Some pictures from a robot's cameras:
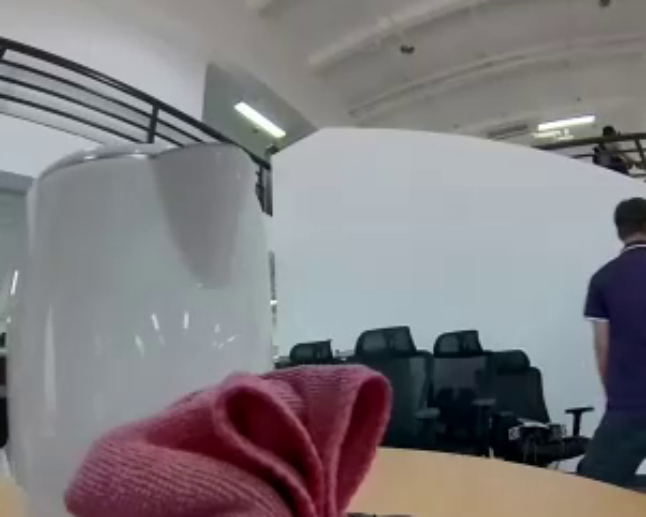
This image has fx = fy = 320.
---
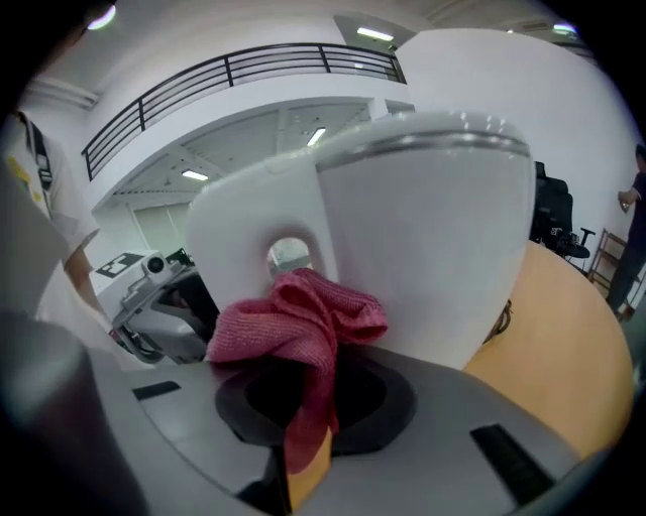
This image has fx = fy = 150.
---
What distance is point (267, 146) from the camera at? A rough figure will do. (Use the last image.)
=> 3.6 metres
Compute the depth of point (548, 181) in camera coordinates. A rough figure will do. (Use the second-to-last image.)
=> 2.6 metres
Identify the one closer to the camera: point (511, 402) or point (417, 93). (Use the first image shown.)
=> point (511, 402)
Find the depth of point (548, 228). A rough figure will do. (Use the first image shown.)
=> 2.5 metres
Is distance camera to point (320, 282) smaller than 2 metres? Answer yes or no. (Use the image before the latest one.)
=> no
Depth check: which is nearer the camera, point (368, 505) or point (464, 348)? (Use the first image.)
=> point (368, 505)
